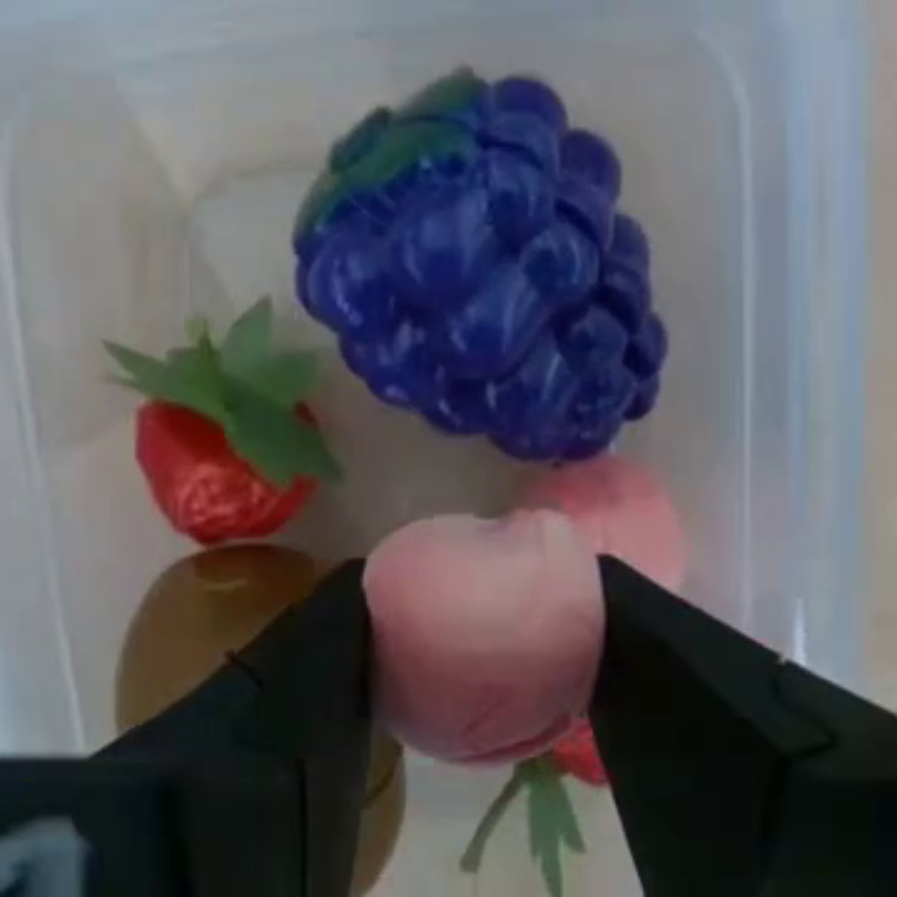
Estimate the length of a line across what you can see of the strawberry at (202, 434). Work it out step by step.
Actual size ≈ 3.0 cm
Opposite edges: (135, 453), (305, 406)
Size in the image = √((305 - 135)² + (453 - 406)²) = 176 px
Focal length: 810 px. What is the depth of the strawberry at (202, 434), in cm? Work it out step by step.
Distance from the camera = focal length × actual size / size in the image = 810 × 3.0 / 176 = 13.8 cm
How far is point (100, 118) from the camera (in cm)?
15.4
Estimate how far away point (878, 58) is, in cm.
13.8
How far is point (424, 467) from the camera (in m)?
0.159
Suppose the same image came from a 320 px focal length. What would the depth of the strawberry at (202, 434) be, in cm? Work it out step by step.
Distance from the camera = focal length × actual size / size in the image = 320 × 3.0 / 176 = 5.5 cm
